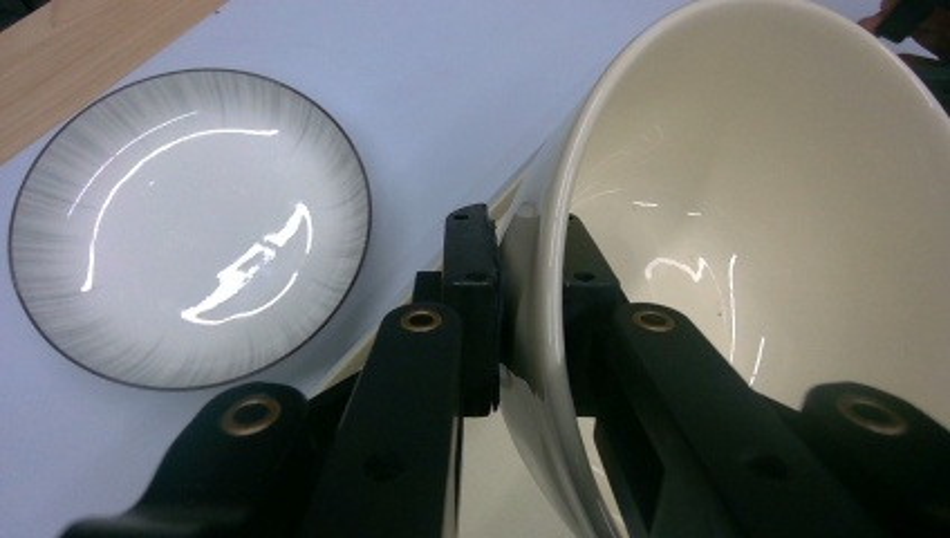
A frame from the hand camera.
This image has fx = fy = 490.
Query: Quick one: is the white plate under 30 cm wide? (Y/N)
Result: Y.
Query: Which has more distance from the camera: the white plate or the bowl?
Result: The white plate, I'd say.
